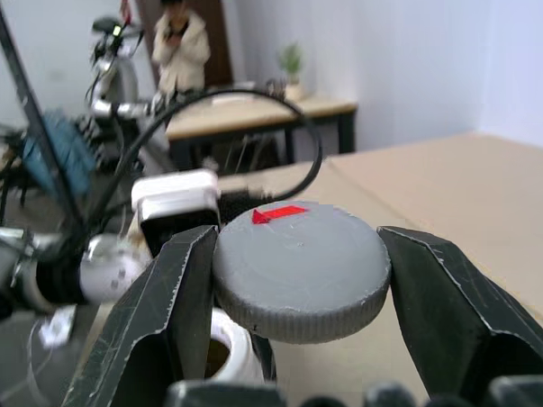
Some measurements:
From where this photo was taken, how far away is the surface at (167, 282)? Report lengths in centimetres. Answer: 6.8 centimetres.
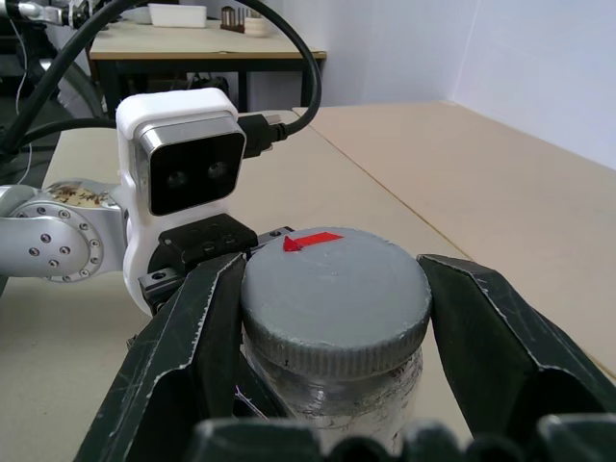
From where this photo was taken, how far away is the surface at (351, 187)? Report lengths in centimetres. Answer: 47.3 centimetres.
